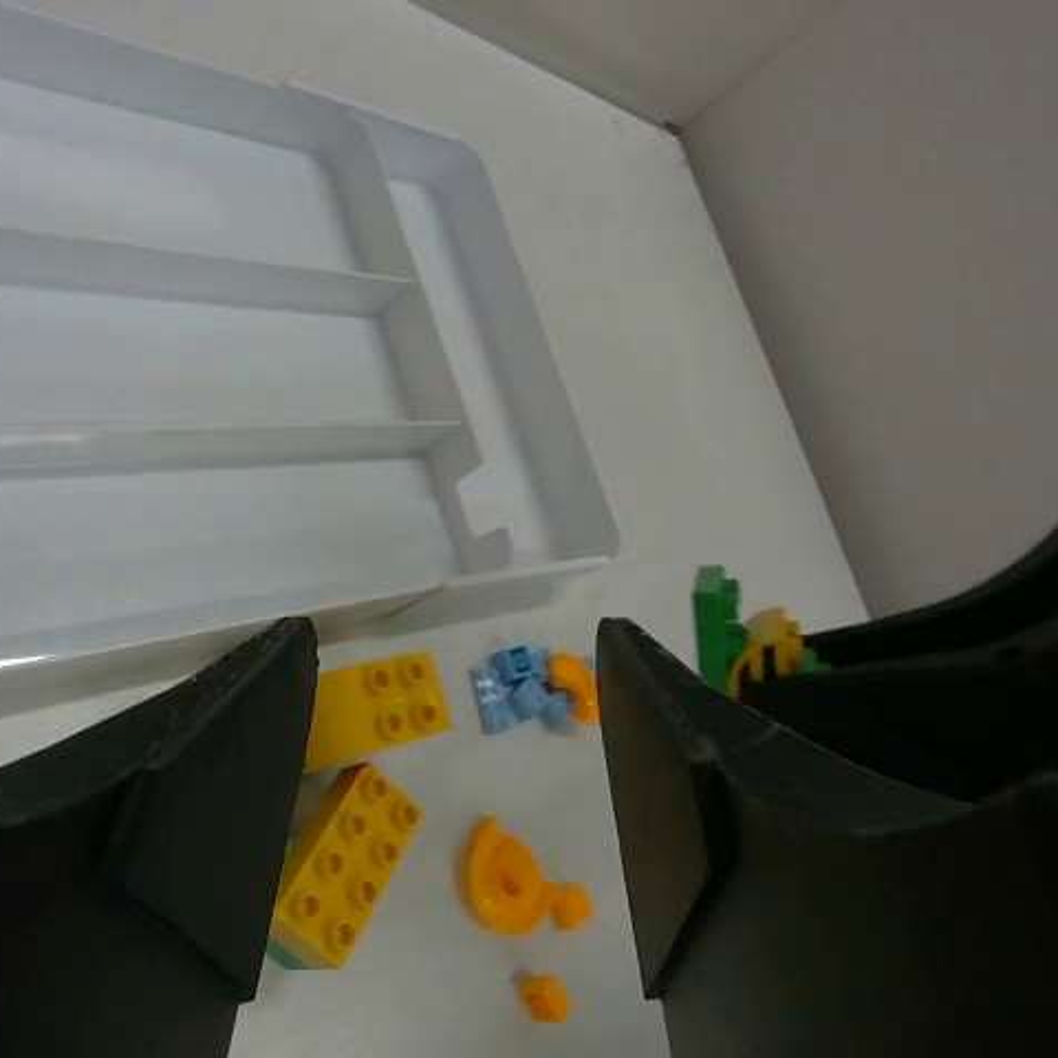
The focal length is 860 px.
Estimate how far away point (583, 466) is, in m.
0.476
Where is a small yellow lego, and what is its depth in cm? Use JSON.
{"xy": [386, 704], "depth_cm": 31.0}
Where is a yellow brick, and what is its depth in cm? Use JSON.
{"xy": [351, 847], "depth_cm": 30.1}
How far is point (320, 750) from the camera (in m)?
0.299
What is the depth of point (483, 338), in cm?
51.5
